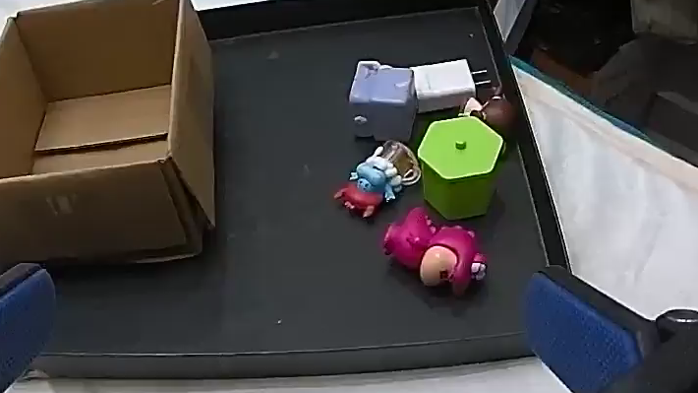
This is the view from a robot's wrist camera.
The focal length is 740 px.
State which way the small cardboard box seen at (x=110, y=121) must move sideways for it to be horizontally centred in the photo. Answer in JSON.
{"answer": "right"}

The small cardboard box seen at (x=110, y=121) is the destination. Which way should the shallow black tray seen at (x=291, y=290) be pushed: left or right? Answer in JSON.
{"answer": "left"}

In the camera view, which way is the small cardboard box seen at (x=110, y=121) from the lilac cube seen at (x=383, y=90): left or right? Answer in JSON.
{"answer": "left"}

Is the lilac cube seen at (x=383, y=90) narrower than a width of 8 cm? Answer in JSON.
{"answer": true}

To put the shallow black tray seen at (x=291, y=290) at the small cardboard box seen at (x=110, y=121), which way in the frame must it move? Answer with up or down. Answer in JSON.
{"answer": "up"}

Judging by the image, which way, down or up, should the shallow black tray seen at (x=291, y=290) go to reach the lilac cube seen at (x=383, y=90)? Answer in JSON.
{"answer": "up"}

